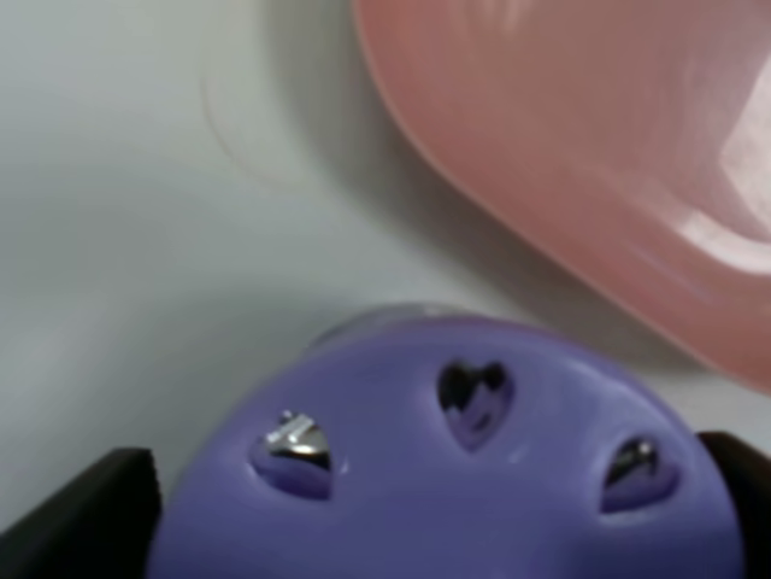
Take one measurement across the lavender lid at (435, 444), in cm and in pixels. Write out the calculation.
Physical span ≈ 5.6 cm
Endpoints: (207, 444), (701, 444)
Span in the image = 701 - 207 = 494 px
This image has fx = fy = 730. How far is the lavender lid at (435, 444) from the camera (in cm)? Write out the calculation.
Distance from the camera = focal length * physical span / span in the image = 730 * 5.6 / 494 = 8.3 cm
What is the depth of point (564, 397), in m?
0.082
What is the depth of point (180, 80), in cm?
12.5
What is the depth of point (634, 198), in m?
0.131
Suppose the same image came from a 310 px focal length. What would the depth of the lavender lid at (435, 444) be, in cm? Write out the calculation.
Distance from the camera = focal length * physical span / span in the image = 310 * 5.6 / 494 = 3.5 cm
